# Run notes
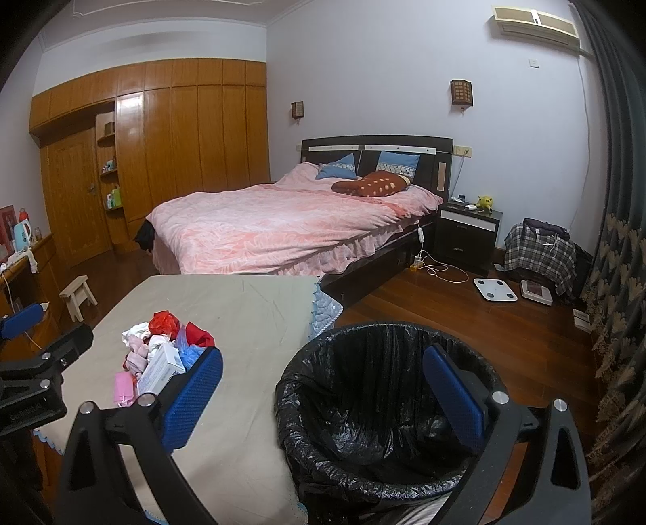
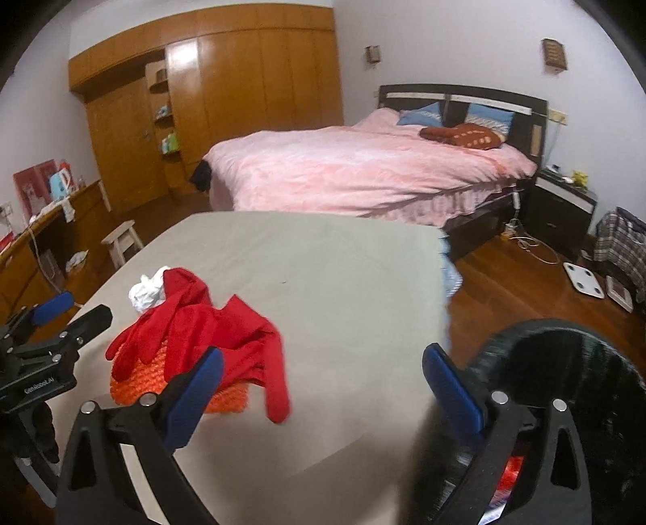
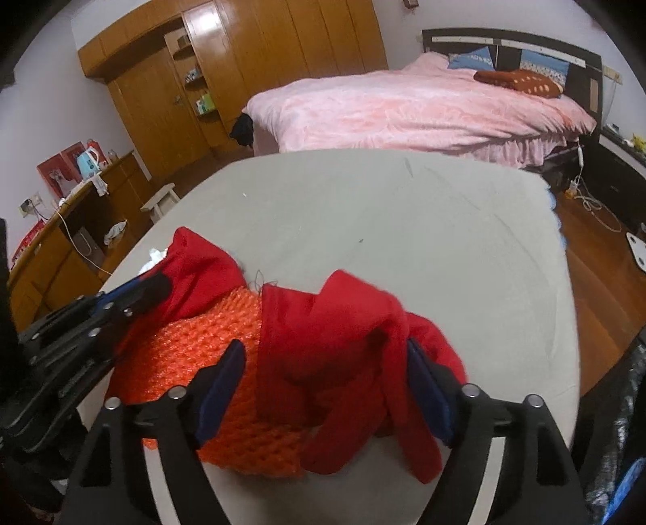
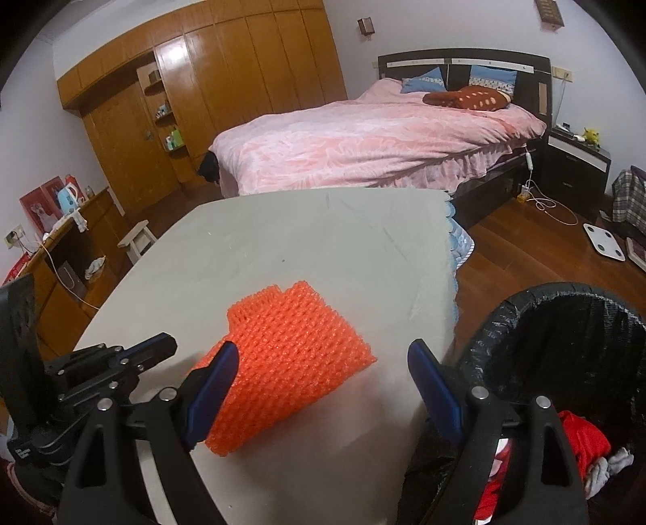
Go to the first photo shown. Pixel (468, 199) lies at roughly 1828mm from the camera.
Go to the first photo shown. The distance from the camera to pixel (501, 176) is 1539mm.
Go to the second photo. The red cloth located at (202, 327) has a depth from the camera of 207mm.
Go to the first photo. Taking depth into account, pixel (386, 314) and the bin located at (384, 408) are 926mm apart.
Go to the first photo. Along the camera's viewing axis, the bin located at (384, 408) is 425mm out.
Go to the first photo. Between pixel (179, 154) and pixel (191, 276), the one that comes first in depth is pixel (191, 276).
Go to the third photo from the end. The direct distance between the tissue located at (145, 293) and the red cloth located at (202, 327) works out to 123mm.
